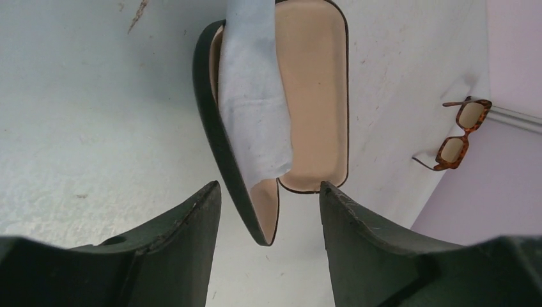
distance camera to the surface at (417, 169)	53.5 centimetres
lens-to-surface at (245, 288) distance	30.3 centimetres
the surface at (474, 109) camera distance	51.8 centimetres
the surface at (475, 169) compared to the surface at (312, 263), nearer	the surface at (312, 263)
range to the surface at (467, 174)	72.9 centimetres
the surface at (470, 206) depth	71.0 centimetres
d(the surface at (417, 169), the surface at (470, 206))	31.1 centimetres
